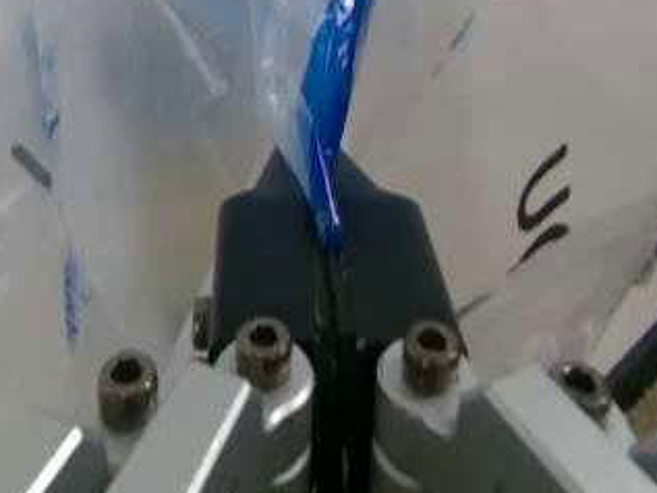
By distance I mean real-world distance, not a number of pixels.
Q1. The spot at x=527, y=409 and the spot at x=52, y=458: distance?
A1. Around 5.3 cm, point to point.

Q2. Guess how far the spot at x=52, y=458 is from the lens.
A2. It's 7.4 cm away.

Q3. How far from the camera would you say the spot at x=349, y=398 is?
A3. Roughly 10.0 cm.

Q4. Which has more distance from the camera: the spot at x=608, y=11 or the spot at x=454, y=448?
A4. The spot at x=608, y=11 lies farther out.

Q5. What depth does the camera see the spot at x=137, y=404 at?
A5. Close to 8.7 cm.

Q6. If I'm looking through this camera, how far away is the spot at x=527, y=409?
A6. 7.8 cm.

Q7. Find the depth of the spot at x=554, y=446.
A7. 7.4 cm.

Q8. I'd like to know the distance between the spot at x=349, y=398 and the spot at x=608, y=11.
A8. Around 42.5 cm.

